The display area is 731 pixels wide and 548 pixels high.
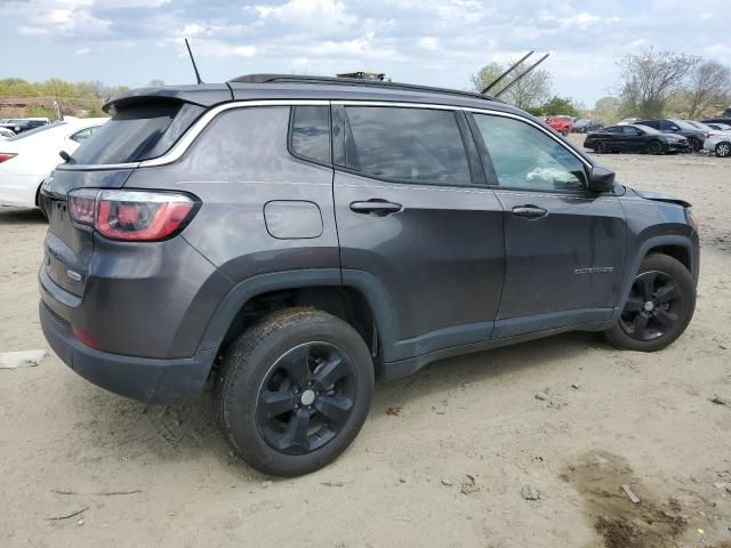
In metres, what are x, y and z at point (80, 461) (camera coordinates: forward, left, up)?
(3.08, 1.42, -0.94)

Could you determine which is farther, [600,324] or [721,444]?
[600,324]

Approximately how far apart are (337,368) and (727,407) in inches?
96.1

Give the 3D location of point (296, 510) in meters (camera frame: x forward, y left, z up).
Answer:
(2.73, 0.31, -1.05)

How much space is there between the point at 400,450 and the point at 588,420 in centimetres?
114

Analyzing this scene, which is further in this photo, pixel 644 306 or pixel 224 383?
pixel 644 306

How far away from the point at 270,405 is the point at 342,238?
2.73 ft

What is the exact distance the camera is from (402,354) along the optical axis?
3.22 m

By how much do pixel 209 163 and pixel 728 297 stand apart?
5.23 metres

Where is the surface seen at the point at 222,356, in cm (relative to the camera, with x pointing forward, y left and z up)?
(290, 68, -39)

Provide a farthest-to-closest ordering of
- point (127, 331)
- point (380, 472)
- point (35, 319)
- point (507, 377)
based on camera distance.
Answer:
point (35, 319) > point (507, 377) > point (380, 472) > point (127, 331)

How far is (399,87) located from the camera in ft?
11.5

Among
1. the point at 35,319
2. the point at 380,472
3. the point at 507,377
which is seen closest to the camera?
the point at 380,472

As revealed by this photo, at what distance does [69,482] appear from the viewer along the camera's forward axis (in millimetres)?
2910

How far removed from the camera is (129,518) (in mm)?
2662

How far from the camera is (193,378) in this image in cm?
266

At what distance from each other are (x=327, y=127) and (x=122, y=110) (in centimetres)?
106

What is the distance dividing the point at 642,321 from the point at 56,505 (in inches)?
151

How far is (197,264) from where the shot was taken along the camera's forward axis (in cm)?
254

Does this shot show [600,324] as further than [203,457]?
Yes

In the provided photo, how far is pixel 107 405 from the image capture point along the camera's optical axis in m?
3.62

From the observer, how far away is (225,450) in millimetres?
3193

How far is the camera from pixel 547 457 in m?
3.15
